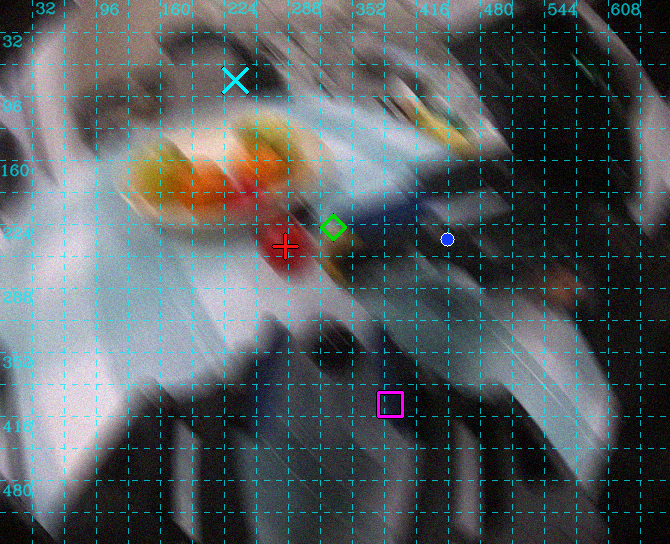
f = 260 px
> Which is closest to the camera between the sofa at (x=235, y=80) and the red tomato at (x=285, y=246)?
The red tomato
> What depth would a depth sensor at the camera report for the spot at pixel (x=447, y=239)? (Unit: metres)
0.095m
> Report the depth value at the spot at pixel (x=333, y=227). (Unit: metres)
0.195m
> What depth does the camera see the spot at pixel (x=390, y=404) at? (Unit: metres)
0.076m
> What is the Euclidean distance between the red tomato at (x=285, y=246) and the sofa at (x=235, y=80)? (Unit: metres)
0.916m
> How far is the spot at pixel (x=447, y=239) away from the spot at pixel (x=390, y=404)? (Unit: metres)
0.066m
